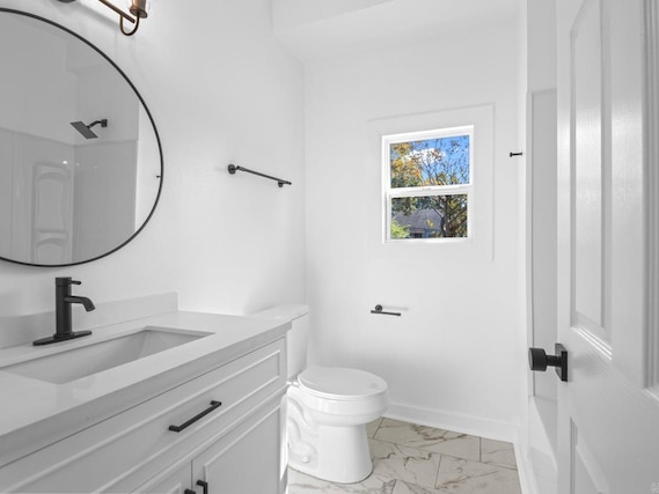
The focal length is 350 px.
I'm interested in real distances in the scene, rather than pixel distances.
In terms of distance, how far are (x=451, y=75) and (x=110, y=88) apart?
189 cm

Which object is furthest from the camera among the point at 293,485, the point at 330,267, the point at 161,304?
the point at 330,267

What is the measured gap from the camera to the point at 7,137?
1.01 metres

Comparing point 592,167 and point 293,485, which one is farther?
point 293,485

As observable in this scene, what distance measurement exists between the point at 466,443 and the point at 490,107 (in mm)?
2023

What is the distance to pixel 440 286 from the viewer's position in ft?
7.38

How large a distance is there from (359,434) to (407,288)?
946mm

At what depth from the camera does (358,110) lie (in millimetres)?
2460

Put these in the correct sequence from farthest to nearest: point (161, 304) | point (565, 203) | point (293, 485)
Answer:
point (293, 485) → point (161, 304) → point (565, 203)

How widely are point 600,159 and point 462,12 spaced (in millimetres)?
1926

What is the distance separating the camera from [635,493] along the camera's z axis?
0.41m

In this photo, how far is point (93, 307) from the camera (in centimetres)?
101

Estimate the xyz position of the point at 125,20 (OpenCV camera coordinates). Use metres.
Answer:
(-0.78, -0.87, 1.36)

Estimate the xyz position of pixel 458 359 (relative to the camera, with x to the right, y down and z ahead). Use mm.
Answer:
(821, 715, 2219)

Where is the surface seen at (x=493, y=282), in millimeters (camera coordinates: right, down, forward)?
(1006, 219, 2123)

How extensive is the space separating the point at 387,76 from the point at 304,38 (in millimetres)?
601

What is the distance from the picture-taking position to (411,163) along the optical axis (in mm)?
2404

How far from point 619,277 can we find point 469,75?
2085 millimetres

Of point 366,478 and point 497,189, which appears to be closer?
point 366,478

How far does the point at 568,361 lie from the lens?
71 centimetres

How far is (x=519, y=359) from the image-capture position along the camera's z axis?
193 centimetres

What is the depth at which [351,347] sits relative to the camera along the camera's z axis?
2.48 m

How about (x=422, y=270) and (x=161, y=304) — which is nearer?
(x=161, y=304)
